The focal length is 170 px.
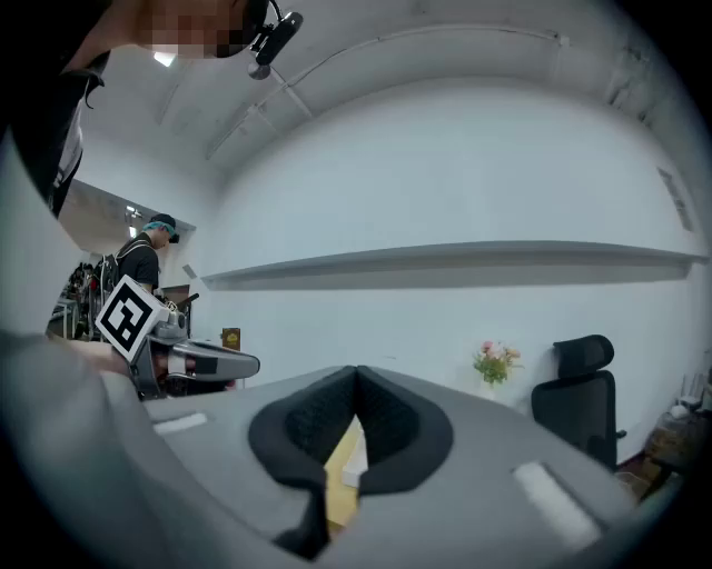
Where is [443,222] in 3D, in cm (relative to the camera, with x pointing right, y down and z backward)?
(36.8, -25.3, -64.9)

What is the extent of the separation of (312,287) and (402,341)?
643 millimetres

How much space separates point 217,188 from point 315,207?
230.4cm

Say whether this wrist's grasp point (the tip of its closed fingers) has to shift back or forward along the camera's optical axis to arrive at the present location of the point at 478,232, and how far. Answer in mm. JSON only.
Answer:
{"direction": "forward", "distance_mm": 474}

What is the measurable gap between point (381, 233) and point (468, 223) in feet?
1.268

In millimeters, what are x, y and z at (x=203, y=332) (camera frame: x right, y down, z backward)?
(-1972, 654, -1658)

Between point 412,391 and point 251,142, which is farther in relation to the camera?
point 251,142

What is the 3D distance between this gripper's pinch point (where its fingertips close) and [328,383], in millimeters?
24

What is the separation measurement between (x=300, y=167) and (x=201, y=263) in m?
1.799

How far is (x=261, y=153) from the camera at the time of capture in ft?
5.472

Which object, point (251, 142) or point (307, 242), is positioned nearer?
point (307, 242)

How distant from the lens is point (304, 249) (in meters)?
0.936

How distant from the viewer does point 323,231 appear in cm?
90.3

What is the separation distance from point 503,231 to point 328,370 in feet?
2.609

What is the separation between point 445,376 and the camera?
66.7 centimetres

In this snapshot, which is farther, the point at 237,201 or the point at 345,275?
the point at 237,201

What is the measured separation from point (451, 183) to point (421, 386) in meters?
0.883

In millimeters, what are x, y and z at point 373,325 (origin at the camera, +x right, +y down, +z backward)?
(85, 226, -859)

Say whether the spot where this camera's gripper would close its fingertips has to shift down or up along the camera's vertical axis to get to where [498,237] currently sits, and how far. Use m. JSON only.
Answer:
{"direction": "up", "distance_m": 0.232}

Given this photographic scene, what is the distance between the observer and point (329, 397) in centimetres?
8.1

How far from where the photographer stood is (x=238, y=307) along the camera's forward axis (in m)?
1.387

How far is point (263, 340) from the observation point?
3.830 ft

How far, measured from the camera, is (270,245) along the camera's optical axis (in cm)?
108.5

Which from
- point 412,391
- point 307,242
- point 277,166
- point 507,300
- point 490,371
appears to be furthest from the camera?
point 277,166

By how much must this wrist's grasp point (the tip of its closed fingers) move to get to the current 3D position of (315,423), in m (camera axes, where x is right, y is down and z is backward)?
(-0.013, 0.017, 0.040)

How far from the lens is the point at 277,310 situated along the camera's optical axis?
1160 millimetres

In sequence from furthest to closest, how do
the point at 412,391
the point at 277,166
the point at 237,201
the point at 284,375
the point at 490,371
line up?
1. the point at 237,201
2. the point at 277,166
3. the point at 284,375
4. the point at 490,371
5. the point at 412,391
